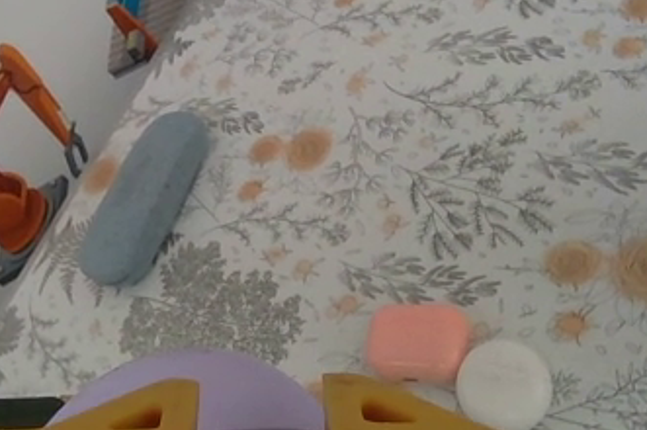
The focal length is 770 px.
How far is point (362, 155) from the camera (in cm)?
57.1
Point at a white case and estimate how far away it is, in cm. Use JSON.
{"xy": [503, 384], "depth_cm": 40.3}
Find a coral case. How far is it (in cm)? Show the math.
Location: (417, 343)
Edge pixels: (366, 344), (472, 344)
Size in the image = 472 − 366 = 106 px
Physical size ≈ 6.1 cm
Distance = focal length × physical size / size in the image = 770 × 6.1 / 106 = 44.3 cm
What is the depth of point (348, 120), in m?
0.600
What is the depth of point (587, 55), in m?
0.522
